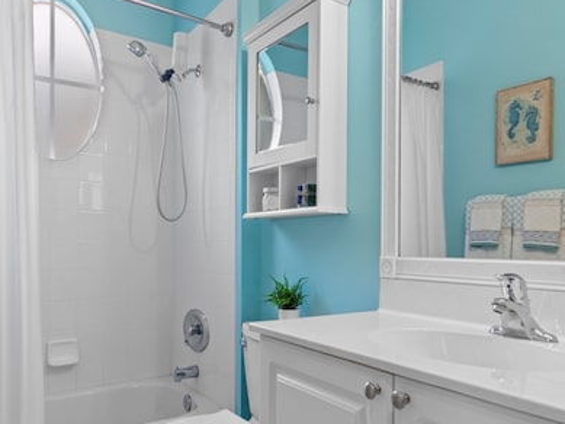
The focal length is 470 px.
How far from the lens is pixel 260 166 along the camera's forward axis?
1857 mm

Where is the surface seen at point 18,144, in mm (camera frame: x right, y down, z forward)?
(-931, -239, 1598)

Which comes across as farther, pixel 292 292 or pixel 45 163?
pixel 45 163

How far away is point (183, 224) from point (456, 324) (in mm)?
1632

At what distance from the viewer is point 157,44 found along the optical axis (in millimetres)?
2648

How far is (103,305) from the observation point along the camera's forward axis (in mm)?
2373

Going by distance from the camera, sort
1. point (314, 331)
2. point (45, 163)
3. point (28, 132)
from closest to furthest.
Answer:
1. point (314, 331)
2. point (28, 132)
3. point (45, 163)

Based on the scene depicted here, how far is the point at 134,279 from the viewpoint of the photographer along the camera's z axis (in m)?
2.49

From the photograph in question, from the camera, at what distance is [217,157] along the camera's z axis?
7.40ft

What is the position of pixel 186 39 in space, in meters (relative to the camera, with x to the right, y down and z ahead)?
(-0.52, -0.91, 2.55)

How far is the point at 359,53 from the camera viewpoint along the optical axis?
1668 millimetres

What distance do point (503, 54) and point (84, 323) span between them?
209cm

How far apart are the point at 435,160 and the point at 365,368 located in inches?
29.1

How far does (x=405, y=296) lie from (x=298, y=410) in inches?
21.3

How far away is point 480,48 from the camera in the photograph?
134 cm

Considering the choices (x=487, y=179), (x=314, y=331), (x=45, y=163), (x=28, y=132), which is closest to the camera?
(x=314, y=331)

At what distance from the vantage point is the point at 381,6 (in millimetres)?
1602

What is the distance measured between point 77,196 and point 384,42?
1.63m

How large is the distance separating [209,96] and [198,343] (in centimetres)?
121

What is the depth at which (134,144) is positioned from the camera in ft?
8.40

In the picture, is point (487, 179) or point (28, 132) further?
point (28, 132)

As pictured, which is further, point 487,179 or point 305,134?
point 305,134

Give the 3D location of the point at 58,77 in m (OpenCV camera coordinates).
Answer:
(-1.16, -0.69, 2.40)
